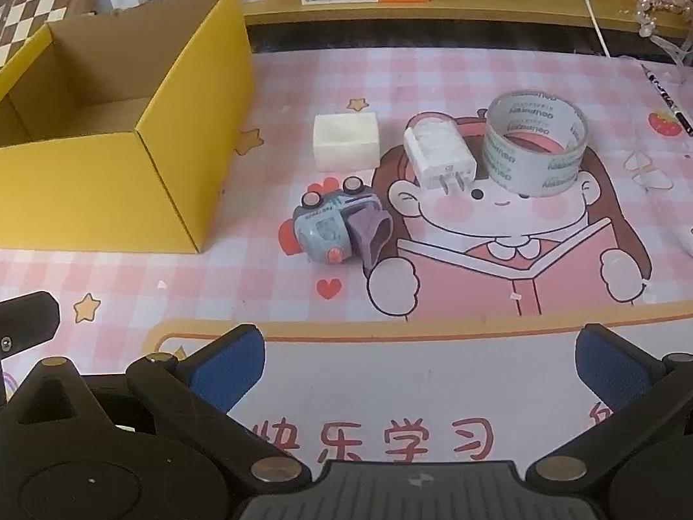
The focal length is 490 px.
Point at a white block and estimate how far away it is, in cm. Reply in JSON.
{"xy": [346, 141], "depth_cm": 37.0}
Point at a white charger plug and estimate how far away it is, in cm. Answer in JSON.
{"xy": [439, 157], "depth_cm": 36.1}
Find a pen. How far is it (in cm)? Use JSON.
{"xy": [667, 99], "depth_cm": 46.1}
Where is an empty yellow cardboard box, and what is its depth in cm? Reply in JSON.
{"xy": [90, 183], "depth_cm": 27.1}
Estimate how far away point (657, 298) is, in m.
0.310
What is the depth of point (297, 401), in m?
0.265
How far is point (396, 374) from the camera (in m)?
0.278
